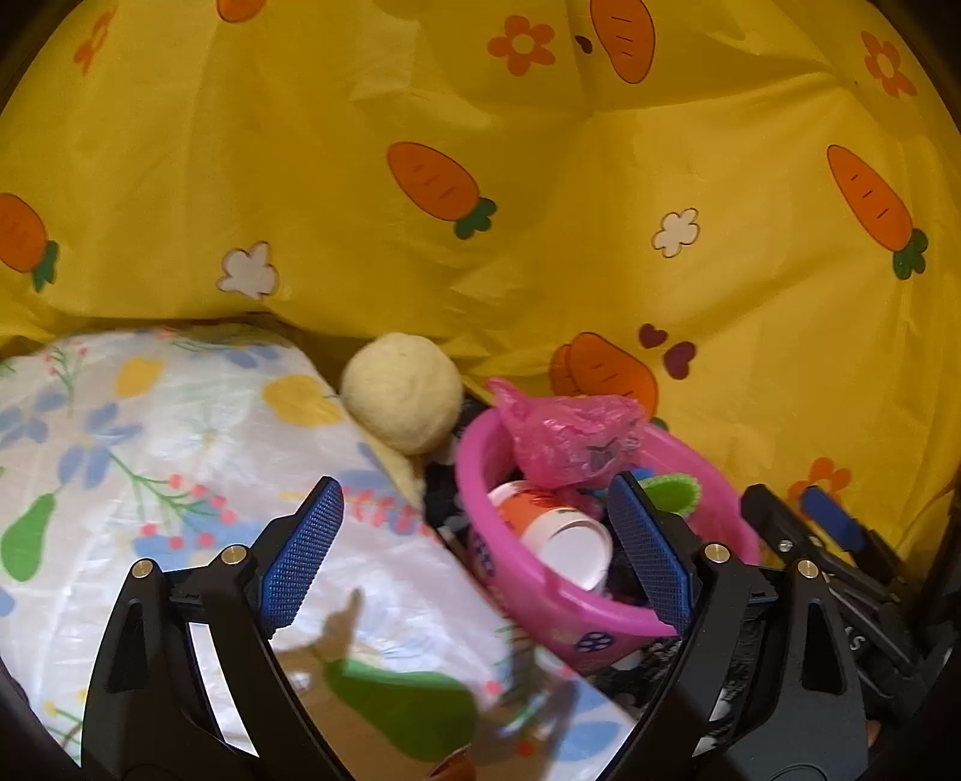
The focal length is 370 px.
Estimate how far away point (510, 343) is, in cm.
57.0
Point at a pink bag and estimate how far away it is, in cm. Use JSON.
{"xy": [578, 443], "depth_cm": 22.0}
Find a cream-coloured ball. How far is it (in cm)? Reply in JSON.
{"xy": [402, 392], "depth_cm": 37.7}
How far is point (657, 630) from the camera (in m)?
0.132
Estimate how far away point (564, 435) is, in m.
0.220
